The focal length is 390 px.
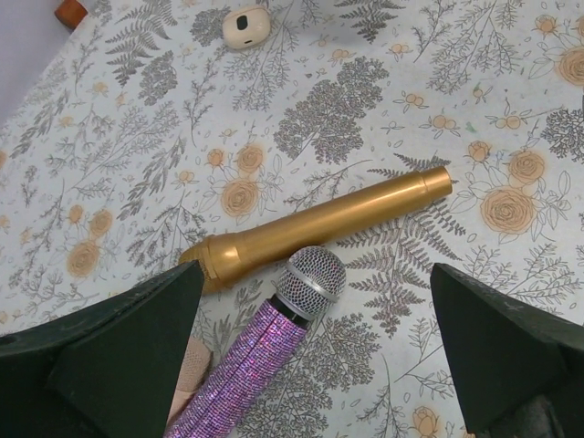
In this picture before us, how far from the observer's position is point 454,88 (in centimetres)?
34.8

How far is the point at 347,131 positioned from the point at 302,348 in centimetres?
19.9

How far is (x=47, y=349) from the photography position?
0.232 feet

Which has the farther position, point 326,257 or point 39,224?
point 39,224

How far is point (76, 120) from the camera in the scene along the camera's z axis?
0.494 m

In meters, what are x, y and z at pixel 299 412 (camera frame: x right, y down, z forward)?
(0.006, 0.151, 0.304)

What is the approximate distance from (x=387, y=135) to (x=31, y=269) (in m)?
0.400

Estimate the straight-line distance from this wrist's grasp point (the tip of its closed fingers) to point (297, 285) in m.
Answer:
0.141

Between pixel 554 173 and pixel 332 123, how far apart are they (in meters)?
0.196

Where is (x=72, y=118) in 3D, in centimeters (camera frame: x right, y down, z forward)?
(-26.7, -12.3, 49.7)

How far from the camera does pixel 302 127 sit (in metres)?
0.387

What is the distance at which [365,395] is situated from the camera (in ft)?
0.960

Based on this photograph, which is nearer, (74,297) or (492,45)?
(492,45)

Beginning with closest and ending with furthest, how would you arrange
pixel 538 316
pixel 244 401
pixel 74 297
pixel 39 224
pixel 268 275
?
pixel 538 316 < pixel 244 401 < pixel 268 275 < pixel 74 297 < pixel 39 224

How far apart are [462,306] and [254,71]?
1.241 feet

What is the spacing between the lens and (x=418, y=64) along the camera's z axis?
36.8cm

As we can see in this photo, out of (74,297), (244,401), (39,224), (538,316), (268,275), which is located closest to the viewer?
(538,316)

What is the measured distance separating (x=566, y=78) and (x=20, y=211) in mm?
581

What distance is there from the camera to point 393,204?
12.08 inches

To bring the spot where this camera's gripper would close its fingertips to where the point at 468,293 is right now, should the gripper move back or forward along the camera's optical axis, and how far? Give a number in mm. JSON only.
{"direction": "back", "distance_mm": 40}

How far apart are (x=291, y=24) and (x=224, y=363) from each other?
1.165ft

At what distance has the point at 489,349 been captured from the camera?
0.094 meters

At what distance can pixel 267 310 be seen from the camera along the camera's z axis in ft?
0.965

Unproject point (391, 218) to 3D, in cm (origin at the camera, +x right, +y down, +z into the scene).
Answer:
(8.1, 0.0, 31.3)

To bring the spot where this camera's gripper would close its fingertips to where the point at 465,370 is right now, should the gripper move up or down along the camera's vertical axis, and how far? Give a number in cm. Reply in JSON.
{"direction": "down", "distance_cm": 2.4}

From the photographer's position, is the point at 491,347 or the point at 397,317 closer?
the point at 491,347

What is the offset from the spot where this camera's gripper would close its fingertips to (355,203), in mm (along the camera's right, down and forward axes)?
(43, -33, 166)
